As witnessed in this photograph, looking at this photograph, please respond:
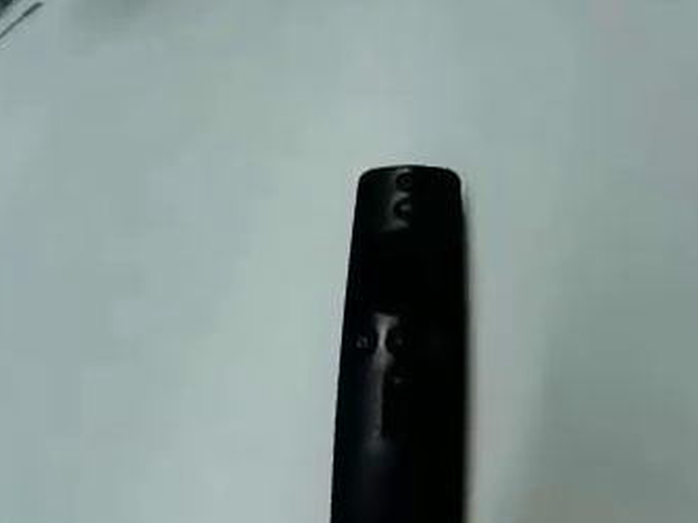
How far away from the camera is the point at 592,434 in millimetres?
119

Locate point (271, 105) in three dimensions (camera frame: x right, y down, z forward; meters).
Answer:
(-0.040, -0.079, 0.210)

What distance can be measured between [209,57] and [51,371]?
0.20 metres

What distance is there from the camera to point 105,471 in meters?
0.14

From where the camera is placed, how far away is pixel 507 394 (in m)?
0.13

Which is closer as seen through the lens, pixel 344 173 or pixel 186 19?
pixel 344 173

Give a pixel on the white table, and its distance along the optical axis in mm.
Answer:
(130,217), 193 mm

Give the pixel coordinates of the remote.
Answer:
[399,394]

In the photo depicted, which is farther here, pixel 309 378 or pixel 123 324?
pixel 123 324

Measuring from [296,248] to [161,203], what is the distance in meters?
0.08

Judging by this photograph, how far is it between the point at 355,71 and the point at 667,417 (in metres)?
0.21

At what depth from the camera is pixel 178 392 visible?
149mm

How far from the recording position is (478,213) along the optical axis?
163mm

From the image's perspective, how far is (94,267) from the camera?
18.4 cm

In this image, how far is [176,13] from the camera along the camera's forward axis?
292 millimetres

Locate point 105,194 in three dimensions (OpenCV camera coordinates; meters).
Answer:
(-0.127, -0.039, 0.205)

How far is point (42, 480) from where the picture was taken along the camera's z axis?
0.463ft

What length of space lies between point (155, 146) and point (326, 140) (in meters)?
0.09

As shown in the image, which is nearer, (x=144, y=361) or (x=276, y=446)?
(x=276, y=446)
